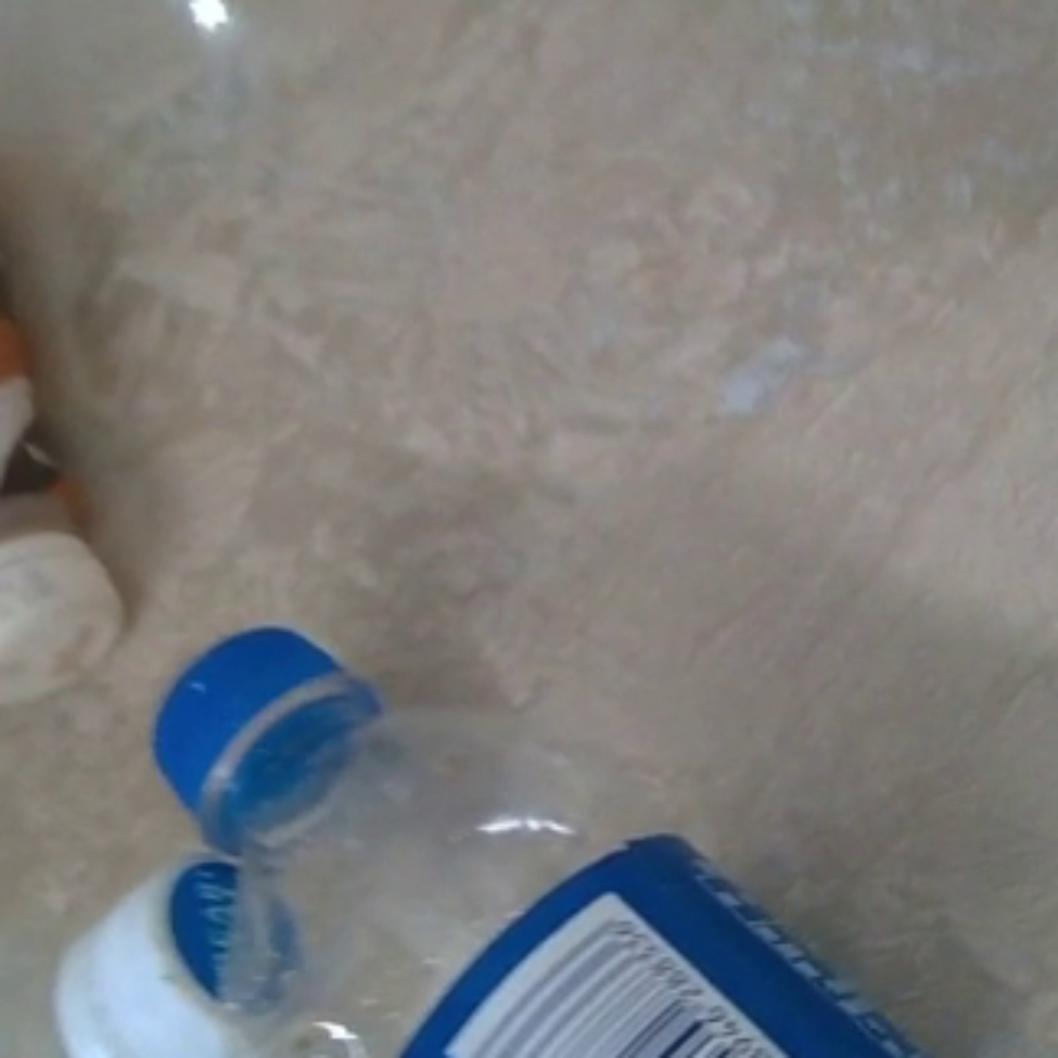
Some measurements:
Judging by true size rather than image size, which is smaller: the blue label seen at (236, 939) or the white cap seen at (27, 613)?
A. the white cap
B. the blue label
B
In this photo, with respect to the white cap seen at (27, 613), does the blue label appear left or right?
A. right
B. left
A
